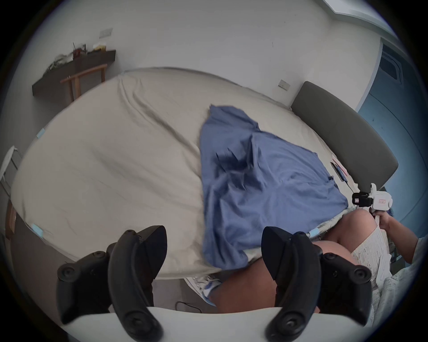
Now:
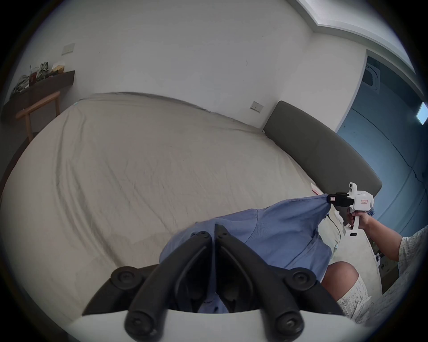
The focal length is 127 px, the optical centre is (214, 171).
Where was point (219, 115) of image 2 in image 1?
[250, 89]
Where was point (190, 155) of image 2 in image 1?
[228, 104]
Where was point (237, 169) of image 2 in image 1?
[264, 119]
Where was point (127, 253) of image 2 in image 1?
[186, 132]
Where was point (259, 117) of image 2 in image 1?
[287, 95]
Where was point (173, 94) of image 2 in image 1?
[209, 70]
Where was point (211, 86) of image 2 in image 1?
[242, 64]
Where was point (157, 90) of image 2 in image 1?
[194, 66]
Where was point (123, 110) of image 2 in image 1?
[170, 77]
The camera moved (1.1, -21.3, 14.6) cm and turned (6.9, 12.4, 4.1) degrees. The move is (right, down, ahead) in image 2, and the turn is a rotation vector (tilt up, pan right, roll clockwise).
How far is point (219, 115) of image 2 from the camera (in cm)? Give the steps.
Match in image 1: (250, 89)
Lens distortion: too large to triangulate
Estimated depth ≈ 119.5 cm
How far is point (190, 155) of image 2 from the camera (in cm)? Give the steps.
Match in image 1: (228, 104)
Lens distortion: too large to triangulate
Estimated depth ≈ 48.1 cm
